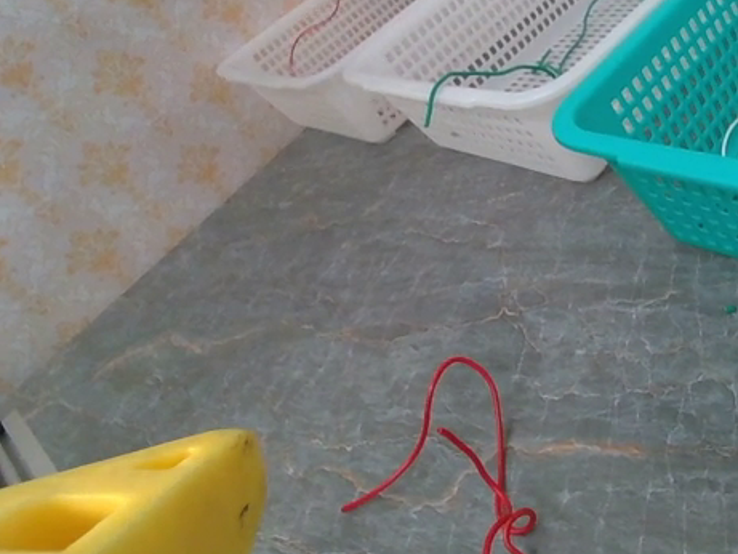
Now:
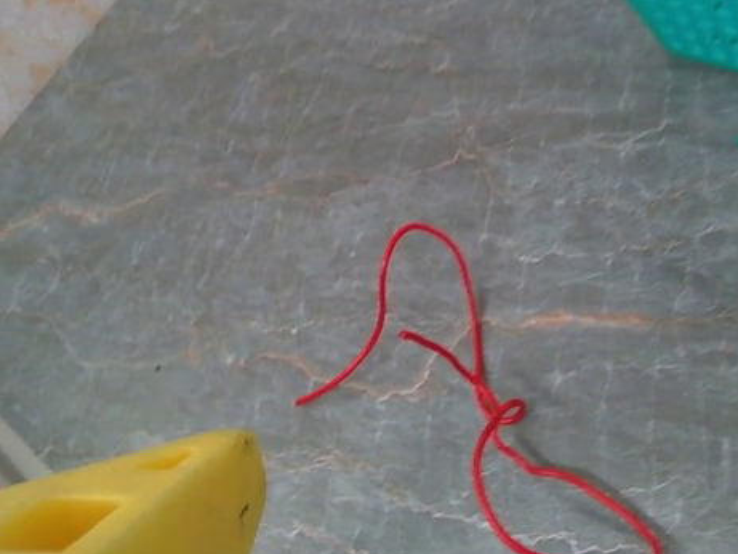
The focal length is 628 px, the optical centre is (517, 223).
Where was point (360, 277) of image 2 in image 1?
[411, 406]
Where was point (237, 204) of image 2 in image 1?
[317, 343]
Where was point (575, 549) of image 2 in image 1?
out of view
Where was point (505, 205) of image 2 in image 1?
[535, 353]
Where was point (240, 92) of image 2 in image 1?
[333, 255]
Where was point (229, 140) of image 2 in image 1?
[319, 292]
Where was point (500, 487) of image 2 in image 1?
out of view
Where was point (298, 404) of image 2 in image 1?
[343, 511]
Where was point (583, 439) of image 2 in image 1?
[582, 550]
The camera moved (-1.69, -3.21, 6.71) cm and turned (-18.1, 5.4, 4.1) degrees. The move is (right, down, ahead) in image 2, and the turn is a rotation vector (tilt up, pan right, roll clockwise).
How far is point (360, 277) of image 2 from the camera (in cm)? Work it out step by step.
In image 1: (411, 406)
Lens distortion: small
Without the rotation = (411, 406) rotated by (18.1, -5.4, -4.1) degrees = (360, 213)
Parallax in y = 213 − 277 = -64 px
Pixels from centre = 213 − 223 = -10 px
Depth = (focal length × move down − pixels from centre × move ahead) / parallax = (628 × (-3.21) − (-10) × 6.71) / (-64) = (-2015.88 − (-67.1)) / (-64) = -1948.78 / (-64) = 30.4 cm
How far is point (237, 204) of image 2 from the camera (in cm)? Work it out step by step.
In image 1: (317, 343)
Lens distortion: small
Without the rotation = (317, 343) rotated by (18.1, -5.4, -4.1) degrees = (255, 160)
Parallax in y = 160 − 204 = -44 px
Pixels from centre = 160 − 223 = -63 px
Depth = (focal length × move down − pixels from centre × move ahead) / parallax = (628 × (-3.21) − (-63) × 6.71) / (-44) = (-2015.88 − (-422.73)) / (-44) = -1593.15 / (-44) = 36.2 cm
